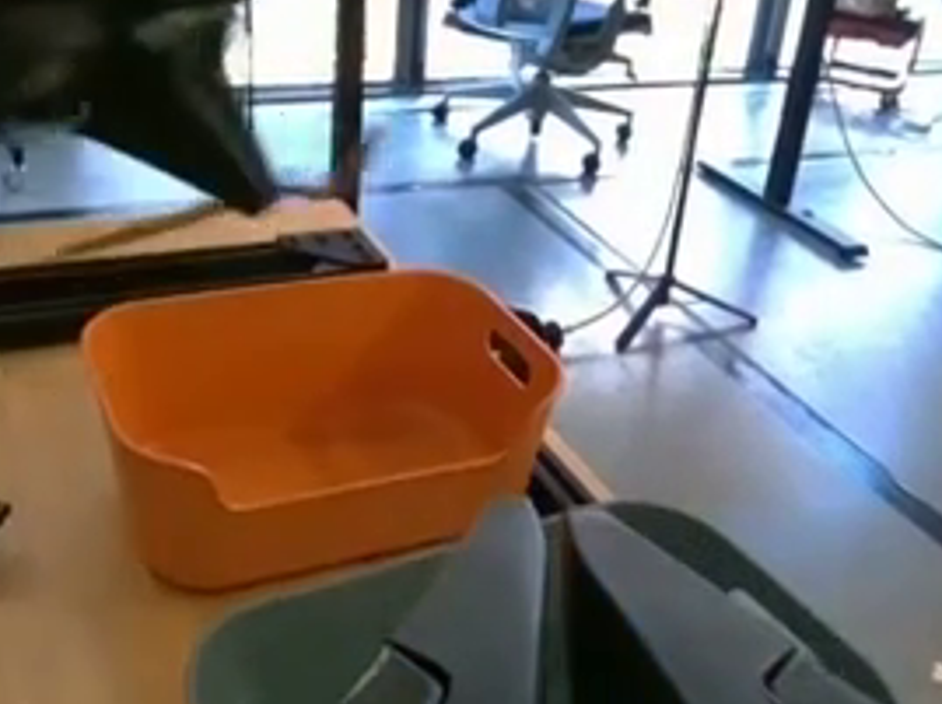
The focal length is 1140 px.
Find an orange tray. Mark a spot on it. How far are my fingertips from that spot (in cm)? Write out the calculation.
Where the fingertips would meet: at (580, 546), depth ≈ 10.9 cm
Orange tray: at (327, 408), depth ≈ 61.1 cm
Forward = object depth - fingertip depth = 61.1 - 10.9 = 50.2 cm
Right of the fingertips ≈ -8.7 cm
Down from the fingertips ≈ 1.1 cm
Total distance = √(forward² + right² + down²) = √(50.2² + (-8.7)² + 1.1²) = 51.0 cm
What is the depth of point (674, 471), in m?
2.167
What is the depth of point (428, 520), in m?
0.514
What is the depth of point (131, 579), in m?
0.495
